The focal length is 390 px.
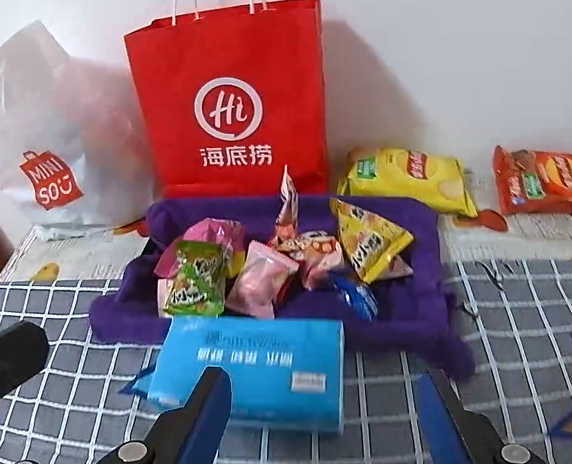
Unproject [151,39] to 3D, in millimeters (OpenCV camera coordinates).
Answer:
(-159, -225, 401)

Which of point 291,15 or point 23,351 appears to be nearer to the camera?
point 23,351

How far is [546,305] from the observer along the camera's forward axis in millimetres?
365

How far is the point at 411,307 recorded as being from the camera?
0.372m

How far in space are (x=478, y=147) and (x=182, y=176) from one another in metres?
0.452

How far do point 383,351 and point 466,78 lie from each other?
414 mm

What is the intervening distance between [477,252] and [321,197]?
0.682 ft

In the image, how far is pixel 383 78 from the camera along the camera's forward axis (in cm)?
52.4

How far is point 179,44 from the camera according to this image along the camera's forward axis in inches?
15.94

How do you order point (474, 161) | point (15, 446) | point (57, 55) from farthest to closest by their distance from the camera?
1. point (474, 161)
2. point (57, 55)
3. point (15, 446)

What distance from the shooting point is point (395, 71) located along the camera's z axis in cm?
51.6

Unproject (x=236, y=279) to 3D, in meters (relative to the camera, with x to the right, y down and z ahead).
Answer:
(-0.052, 0.048, 0.403)

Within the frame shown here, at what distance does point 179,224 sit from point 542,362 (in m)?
0.463

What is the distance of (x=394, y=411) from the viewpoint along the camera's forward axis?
0.996ft

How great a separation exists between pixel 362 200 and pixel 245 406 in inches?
12.06

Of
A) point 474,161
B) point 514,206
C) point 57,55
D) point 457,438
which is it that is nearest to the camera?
point 457,438

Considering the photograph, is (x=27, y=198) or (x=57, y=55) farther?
(x=27, y=198)

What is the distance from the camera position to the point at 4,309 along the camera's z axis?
1.426 feet

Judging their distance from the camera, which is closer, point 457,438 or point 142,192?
point 457,438

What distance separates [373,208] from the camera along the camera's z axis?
1.605ft

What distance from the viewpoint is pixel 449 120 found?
550mm

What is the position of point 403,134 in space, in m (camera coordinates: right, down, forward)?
(0.177, -0.152, 0.575)

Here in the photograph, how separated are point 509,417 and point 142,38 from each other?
54.5cm
